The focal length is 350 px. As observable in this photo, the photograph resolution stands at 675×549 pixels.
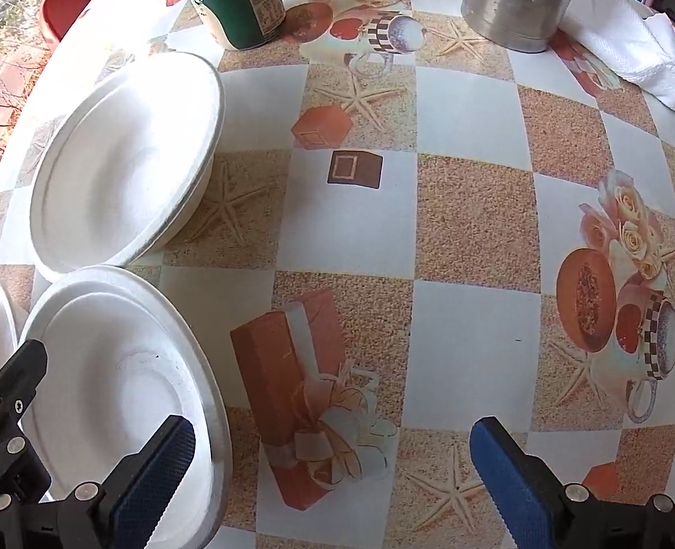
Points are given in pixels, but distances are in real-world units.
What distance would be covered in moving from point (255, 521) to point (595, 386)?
8.74 inches

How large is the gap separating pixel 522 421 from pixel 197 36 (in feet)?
1.255

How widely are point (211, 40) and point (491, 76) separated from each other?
22.6 cm

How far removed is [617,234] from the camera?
178 millimetres

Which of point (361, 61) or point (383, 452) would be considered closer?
point (383, 452)

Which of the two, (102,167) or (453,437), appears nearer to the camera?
(453,437)

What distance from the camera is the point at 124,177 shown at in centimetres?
20.4

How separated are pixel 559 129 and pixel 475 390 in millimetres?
190

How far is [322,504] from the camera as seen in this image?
0.533ft

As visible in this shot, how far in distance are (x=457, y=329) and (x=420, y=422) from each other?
0.053 meters

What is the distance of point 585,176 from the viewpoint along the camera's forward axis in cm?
18.8

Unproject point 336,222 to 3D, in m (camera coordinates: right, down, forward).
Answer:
(-0.001, -0.029, 0.194)

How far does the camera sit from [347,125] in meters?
0.207

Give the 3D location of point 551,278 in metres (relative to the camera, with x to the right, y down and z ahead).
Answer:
(0.125, -0.002, 0.177)

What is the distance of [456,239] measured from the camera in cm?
18.6

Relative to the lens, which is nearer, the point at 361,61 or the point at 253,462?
the point at 253,462

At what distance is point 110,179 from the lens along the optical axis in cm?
20.6

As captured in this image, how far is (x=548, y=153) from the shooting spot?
19.3 cm

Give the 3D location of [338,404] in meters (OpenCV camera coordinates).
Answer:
(0.000, 0.068, 0.174)

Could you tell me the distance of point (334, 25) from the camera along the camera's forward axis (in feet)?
0.758

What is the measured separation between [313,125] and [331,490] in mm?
218
